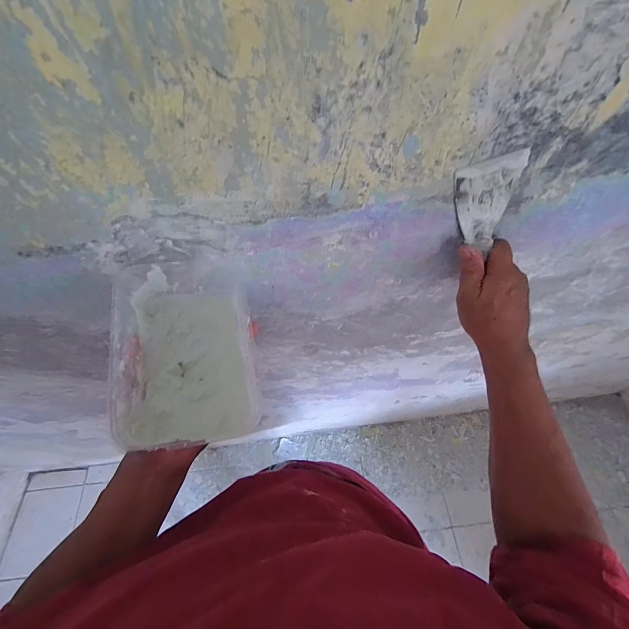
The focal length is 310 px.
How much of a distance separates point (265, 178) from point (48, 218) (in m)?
0.19

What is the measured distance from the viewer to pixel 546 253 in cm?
40.5

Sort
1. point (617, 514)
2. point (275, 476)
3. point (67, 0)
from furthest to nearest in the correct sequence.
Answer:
point (617, 514), point (275, 476), point (67, 0)

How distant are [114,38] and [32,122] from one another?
8.5cm

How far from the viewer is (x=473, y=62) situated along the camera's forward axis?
0.21 metres

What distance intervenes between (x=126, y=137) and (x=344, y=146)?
0.528 ft

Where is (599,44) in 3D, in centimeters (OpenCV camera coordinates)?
(19.3, -18.3, 20.7)

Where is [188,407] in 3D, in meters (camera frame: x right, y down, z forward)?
(-0.113, 0.083, 0.274)

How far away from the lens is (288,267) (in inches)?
14.43

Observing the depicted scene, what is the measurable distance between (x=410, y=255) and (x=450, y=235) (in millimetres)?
49

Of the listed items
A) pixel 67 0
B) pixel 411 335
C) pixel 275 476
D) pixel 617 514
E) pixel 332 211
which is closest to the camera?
pixel 67 0

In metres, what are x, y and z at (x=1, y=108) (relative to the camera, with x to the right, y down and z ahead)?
(-0.199, -0.131, 0.194)

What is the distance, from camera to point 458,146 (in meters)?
0.26

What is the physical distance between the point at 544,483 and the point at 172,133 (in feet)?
1.47

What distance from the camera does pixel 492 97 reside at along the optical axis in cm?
22.8

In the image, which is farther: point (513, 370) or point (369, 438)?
point (369, 438)

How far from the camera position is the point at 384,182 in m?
0.28

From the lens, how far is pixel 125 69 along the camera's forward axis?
0.18 m

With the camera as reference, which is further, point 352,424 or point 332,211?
point 352,424

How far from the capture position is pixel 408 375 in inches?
31.31

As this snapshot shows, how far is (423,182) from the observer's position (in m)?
0.29

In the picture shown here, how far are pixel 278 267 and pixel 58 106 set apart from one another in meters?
0.22

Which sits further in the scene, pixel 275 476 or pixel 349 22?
pixel 275 476
